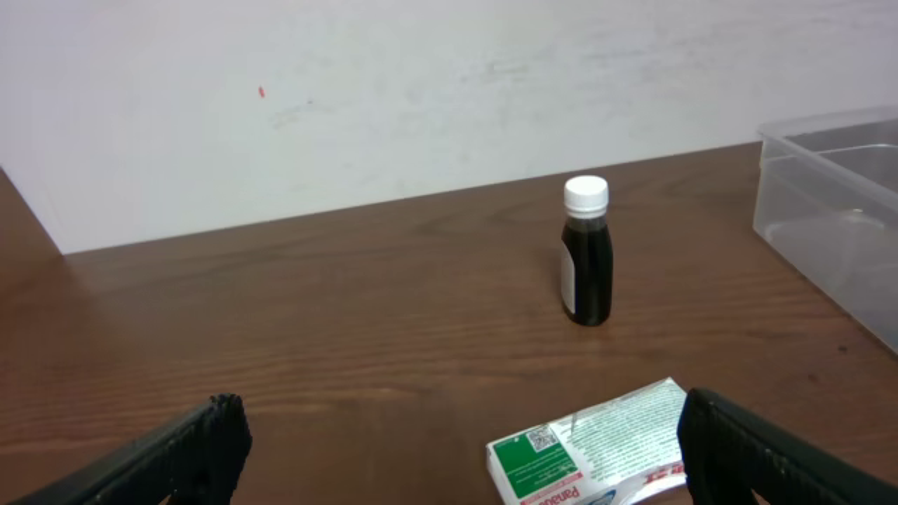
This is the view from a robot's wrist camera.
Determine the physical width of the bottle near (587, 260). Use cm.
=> Approximately 3.5 cm.
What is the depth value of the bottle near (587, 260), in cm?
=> Approximately 32.9 cm.
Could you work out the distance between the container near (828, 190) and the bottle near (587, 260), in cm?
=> Approximately 18.3 cm.
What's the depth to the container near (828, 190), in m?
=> Approximately 0.327 m.
